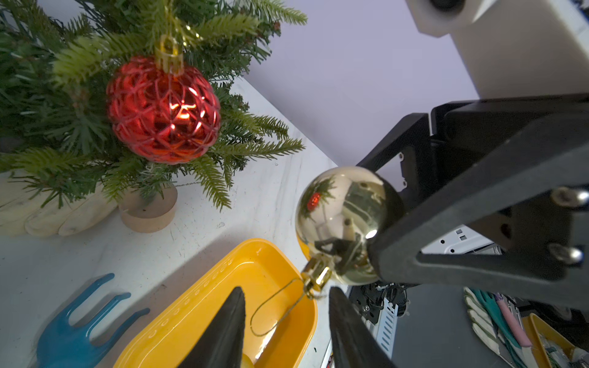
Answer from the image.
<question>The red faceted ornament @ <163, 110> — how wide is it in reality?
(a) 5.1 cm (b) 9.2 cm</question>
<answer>a</answer>
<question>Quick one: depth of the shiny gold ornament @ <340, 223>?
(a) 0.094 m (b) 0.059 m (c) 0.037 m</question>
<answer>a</answer>
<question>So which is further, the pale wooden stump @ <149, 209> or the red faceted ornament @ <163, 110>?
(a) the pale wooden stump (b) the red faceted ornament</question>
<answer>a</answer>
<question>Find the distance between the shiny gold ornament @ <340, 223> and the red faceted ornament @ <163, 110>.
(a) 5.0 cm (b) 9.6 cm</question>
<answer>b</answer>
